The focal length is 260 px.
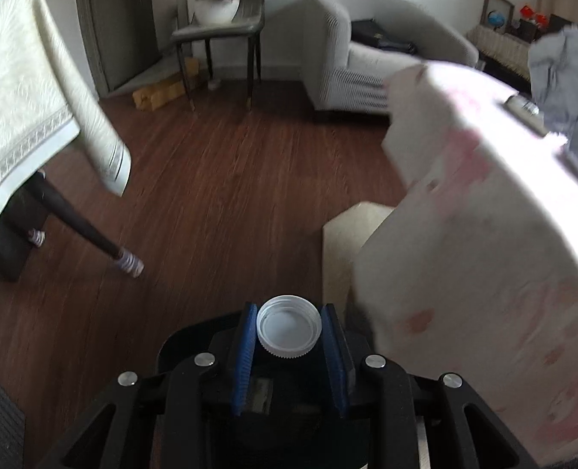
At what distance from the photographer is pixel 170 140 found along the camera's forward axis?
3.299ft

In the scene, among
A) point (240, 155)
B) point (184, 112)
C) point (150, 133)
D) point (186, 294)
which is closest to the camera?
point (186, 294)

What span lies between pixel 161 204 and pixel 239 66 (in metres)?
1.129

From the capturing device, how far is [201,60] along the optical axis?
131.9 cm

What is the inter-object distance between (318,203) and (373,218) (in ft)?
0.563

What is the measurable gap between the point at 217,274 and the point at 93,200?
2.057 ft

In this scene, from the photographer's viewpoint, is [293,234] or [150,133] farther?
[150,133]

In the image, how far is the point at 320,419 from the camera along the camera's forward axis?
41.7cm

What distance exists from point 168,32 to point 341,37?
2.159 metres

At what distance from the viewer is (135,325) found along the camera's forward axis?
0.538 metres

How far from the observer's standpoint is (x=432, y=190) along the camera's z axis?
0.135m

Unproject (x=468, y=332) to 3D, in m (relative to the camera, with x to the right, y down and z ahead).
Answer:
(0.120, 0.064, 0.137)

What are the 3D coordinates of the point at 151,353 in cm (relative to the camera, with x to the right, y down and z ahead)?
(-31.7, 27.3, 50.2)

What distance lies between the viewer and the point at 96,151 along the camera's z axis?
0.325 metres

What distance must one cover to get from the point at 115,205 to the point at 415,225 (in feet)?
3.066

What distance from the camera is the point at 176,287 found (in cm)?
60.8

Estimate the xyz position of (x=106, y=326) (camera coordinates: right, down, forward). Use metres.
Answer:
(-0.468, 0.232, 0.526)

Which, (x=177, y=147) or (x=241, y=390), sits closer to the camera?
(x=241, y=390)

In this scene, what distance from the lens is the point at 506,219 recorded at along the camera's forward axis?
0.098 m

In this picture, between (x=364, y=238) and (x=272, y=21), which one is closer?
(x=364, y=238)

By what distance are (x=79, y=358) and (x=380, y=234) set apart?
0.740m

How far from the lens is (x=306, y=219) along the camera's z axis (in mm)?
754

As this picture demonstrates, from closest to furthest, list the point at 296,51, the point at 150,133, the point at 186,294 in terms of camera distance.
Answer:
the point at 186,294
the point at 150,133
the point at 296,51
